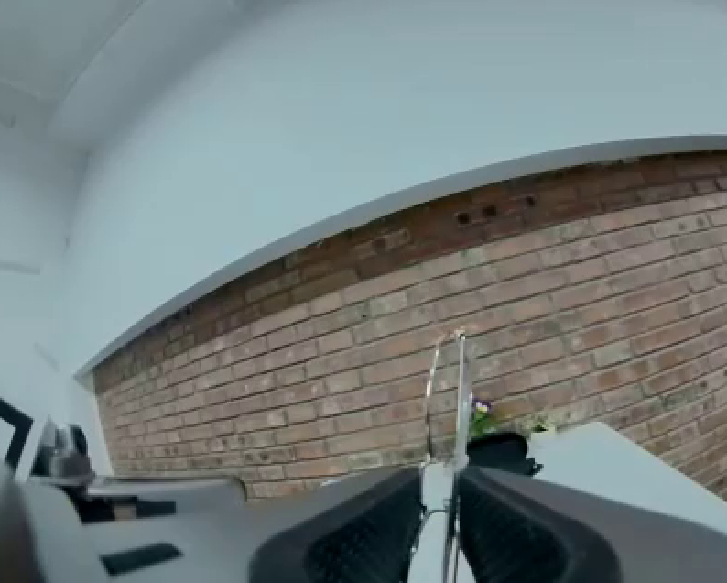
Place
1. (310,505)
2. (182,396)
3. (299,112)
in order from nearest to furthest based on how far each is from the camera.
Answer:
(310,505)
(299,112)
(182,396)

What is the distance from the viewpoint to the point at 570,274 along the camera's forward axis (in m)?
0.583

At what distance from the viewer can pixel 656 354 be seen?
446mm

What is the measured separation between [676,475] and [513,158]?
0.710m

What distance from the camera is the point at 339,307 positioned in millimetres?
816

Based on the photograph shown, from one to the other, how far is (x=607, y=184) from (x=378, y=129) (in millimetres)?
659

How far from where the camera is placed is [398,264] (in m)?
0.769

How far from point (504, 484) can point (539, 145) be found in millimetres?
727

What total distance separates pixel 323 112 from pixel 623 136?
2.716ft

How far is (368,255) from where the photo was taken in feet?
2.654

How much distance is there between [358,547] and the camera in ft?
0.195

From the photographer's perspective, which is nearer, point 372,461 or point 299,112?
point 372,461

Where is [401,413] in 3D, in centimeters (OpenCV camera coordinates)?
(9.4, 32.5, 68.9)

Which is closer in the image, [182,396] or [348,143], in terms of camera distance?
[348,143]

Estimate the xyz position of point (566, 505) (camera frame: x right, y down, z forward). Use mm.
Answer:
(52, 57, 47)

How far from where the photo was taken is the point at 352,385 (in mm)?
758

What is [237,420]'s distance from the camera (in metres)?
0.906

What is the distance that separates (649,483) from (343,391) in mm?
734

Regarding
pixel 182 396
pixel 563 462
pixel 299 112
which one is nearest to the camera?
pixel 563 462

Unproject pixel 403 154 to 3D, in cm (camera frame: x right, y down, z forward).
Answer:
(8.8, -34.3, 66.6)

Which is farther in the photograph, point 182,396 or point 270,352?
point 182,396

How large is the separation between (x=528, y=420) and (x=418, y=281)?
0.471 meters

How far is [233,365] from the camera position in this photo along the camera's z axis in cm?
94.4
